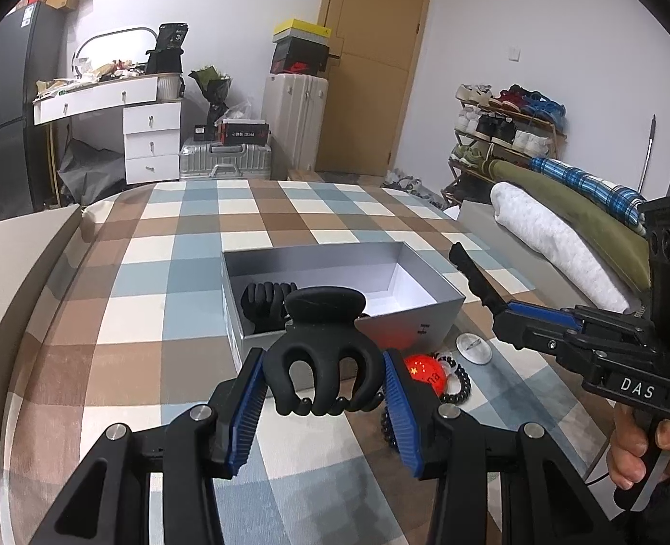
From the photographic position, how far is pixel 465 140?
1.637 meters

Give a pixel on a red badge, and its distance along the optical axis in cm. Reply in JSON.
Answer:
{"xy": [424, 370], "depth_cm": 22.1}

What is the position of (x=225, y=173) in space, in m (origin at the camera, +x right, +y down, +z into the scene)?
(-0.546, -0.504, 1.361)

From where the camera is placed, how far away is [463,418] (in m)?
0.071

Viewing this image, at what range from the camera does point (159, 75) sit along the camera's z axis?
1.101 meters

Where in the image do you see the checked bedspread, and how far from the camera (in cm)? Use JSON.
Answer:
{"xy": [141, 320], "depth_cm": 22.1}

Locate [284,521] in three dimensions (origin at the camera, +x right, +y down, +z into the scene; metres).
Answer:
(-0.027, 0.140, 0.121)

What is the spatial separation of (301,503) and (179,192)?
1.711ft

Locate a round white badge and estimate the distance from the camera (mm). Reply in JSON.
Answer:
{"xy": [473, 349], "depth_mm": 273}

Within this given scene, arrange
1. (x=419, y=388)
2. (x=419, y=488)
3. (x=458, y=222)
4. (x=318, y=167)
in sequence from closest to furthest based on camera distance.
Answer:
(x=419, y=388)
(x=419, y=488)
(x=458, y=222)
(x=318, y=167)

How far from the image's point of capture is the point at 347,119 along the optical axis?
6.983 feet

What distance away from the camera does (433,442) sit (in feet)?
0.220

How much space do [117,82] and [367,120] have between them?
1.858 m

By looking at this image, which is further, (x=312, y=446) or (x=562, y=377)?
(x=562, y=377)

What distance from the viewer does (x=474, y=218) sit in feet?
1.848

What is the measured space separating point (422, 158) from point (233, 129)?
1511mm

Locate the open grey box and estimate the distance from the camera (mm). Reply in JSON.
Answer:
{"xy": [439, 313], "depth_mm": 224}

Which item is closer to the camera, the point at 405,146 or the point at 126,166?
the point at 126,166

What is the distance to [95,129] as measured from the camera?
1.357 metres

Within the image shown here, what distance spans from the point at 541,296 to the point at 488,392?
0.932 ft

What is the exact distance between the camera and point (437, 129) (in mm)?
1983
